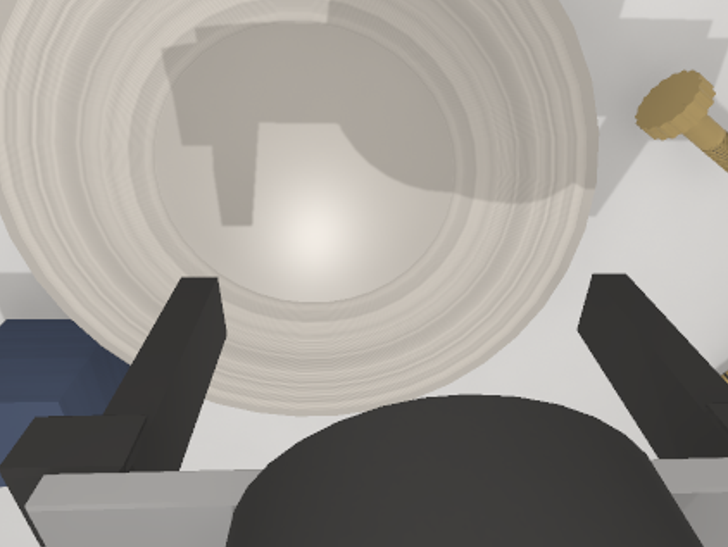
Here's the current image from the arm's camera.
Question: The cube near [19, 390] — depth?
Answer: 6.0 in

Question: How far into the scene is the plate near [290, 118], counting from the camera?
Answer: 5.4 in

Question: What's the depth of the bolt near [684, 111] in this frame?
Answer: 4.8 in

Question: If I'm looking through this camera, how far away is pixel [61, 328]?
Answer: 6.9 in

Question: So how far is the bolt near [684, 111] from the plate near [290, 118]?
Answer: 4.2 in

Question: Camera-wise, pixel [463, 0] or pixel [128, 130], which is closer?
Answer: Pixel [463, 0]

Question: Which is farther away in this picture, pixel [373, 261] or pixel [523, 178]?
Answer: Pixel [373, 261]

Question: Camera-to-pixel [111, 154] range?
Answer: 5.4 in

